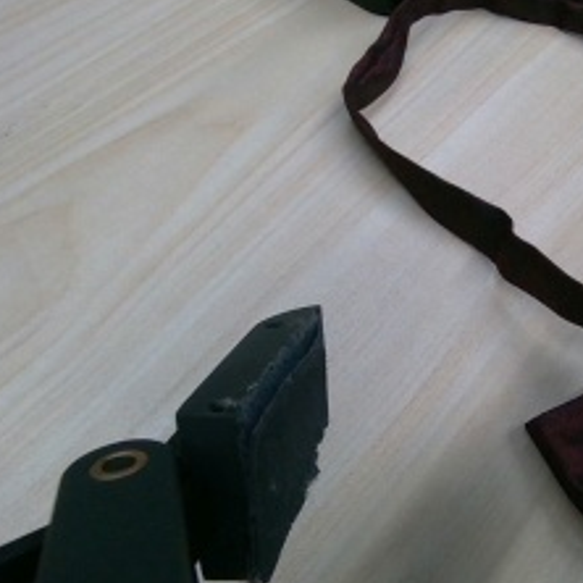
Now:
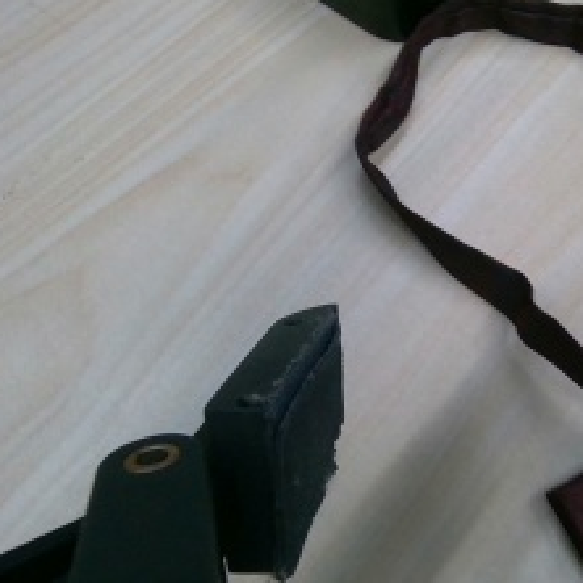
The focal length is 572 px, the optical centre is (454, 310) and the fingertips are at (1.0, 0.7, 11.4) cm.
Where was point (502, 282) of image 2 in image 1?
[485, 220]
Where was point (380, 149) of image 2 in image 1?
[370, 106]
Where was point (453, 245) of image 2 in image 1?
[438, 192]
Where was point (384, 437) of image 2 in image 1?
[362, 365]
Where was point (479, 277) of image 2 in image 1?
[462, 222]
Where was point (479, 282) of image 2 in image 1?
[462, 227]
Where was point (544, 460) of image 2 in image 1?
[524, 394]
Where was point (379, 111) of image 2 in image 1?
[368, 68]
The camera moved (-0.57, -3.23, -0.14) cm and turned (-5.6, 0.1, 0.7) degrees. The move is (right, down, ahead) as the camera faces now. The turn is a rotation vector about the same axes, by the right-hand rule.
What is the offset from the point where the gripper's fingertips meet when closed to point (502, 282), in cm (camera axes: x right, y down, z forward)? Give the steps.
Match in image 1: (485, 220)
Lens distortion: small
Without the rotation = (485, 220) rotated by (5.6, -0.1, -0.7) degrees = (483, 161)
Disparity in y = 161 - 282 = -121 px
Pixels from centre = 161 - 310 = -149 px
Depth = (focal length · move down - pixels from centre · move ahead) / disparity = (572 · (-3.23) - (-149) · (-0.14)) / (-121) = (-1847.56 - 20.86) / (-121) = -1868.42 / (-121) = 15.4 cm
Right of the camera = (x - centre x) · depth / focal length = (502 - 454) · 15.4 / 572 = 1.3 cm
Down from the camera = (y - centre y) · depth / focal length = (282 - 310) · 15.4 / 572 = -0.8 cm
From the fingertips = (right, down, depth) - fingertips = (1.3, -0.8, 15.4) - (1.0, 0.7, 11.4) = (0.3, -1.5, 4.0) cm
Between the fingers? no
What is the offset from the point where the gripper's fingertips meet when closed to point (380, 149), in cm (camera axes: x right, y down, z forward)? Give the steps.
Match in image 1: (370, 106)
Lens distortion: small
Without the rotation = (370, 106) rotated by (5.6, -0.1, -0.7) degrees = (363, 42)
Disparity in y = 42 - 149 = -107 px
Pixels from centre = 42 - 310 = -268 px
Depth = (focal length · move down - pixels from centre · move ahead) / disparity = (572 · (-3.23) - (-268) · (-0.14)) / (-107) = (-1847.56 - 37.52) / (-107) = -1885.08 / (-107) = 17.6 cm
Right of the camera = (x - centre x) · depth / focal length = (380 - 454) · 17.6 / 572 = -2.3 cm
Down from the camera = (y - centre y) · depth / focal length = (149 - 310) · 17.6 / 572 = -5.0 cm
From the fingertips = (right, down, depth) - fingertips = (-2.3, -5.0, 17.6) - (1.0, 0.7, 11.4) = (-3.3, -5.7, 6.2) cm
Between the fingers? no
